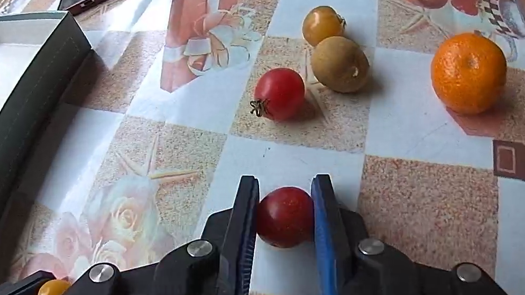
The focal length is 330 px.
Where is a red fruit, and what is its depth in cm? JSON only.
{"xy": [286, 212], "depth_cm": 10.8}
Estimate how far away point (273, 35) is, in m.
0.19
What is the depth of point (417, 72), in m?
0.16
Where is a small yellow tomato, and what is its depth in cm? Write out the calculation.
Position in the image: (321, 24)
Opposite edges: (302, 32), (340, 16)
Apparent span = √((340 - 302)² + (32 - 16)²) = 41 px
True span ≈ 2.1 cm
Depth = focal length · true span / apparent span = 330 · 2.1 / 41 = 16.9 cm
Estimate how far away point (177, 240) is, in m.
0.13
